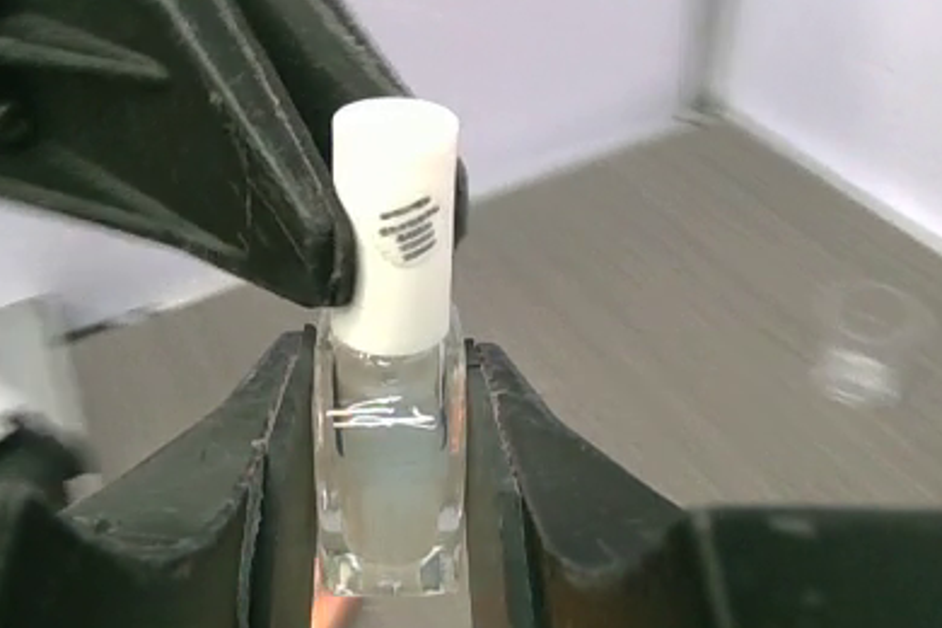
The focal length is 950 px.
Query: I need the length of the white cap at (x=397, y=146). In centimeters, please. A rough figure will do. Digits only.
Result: 3
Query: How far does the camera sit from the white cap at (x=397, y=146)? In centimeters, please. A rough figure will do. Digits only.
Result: 11
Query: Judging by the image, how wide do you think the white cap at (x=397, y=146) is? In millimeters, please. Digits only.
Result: 13
